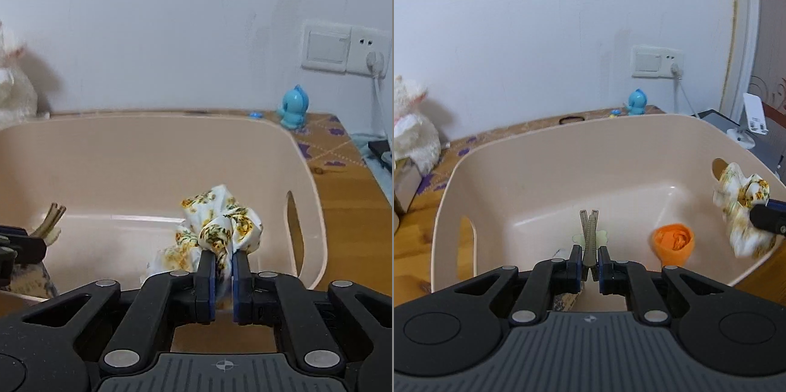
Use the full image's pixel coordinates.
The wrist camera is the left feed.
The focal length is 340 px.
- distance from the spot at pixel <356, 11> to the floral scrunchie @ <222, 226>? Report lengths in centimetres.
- 56.9 centimetres
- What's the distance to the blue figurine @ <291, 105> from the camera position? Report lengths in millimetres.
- 541 millimetres
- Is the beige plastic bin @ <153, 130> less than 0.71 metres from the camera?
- Yes
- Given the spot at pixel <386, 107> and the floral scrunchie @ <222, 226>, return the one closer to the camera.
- The floral scrunchie @ <222, 226>
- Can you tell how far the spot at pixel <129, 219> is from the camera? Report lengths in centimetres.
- 37.1 centimetres
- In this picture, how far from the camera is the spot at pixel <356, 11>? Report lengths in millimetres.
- 503 millimetres
